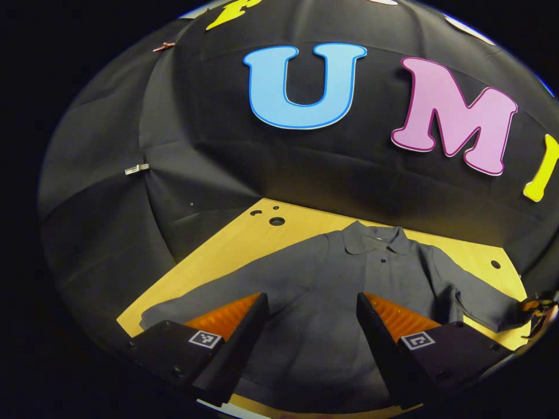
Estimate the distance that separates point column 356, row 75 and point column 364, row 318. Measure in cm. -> Roughly 50.2 centimetres
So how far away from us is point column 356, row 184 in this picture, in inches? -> Roughly 20.0 inches
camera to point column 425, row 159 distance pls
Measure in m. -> Roughly 0.343 metres
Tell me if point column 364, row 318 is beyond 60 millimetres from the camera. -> Yes
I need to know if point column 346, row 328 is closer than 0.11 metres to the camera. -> No
